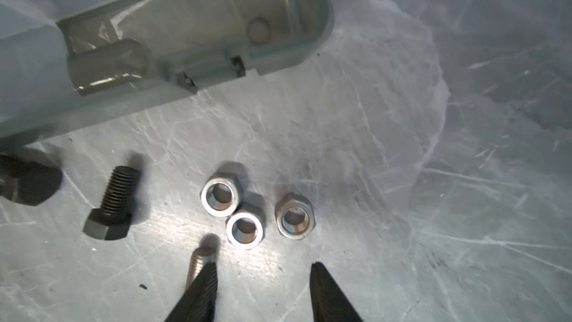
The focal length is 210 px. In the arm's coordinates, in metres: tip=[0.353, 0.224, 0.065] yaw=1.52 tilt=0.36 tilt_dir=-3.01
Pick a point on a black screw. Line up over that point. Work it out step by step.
Black screw: at (112, 206)
Spot straight below the gripper: (265, 230)
Offset right in the picture ≈ -0.094 m
Offset up in the picture ≈ 0.015 m
Picture right, in the arm's axes = (cos(yaw), sin(yaw)) = (cos(1.52), sin(1.52)) = (0.051, 0.999)
Picture up, in the arm's axes = (-sin(yaw), cos(yaw)) = (-0.999, 0.051)
Move = offset right · picture right + offset up · picture up = -0.094 · (0.051, 0.999) + 0.015 · (-0.999, 0.051) = (-0.020, -0.093) m
New position = tip + move = (0.353, 0.224) + (-0.020, -0.093) = (0.333, 0.131) m
Length of the move = √((-0.020)² + (-0.093)²) = 0.095 m
Lined up already (within 0.02 m)? 0.095 ≥ 0.02, so no
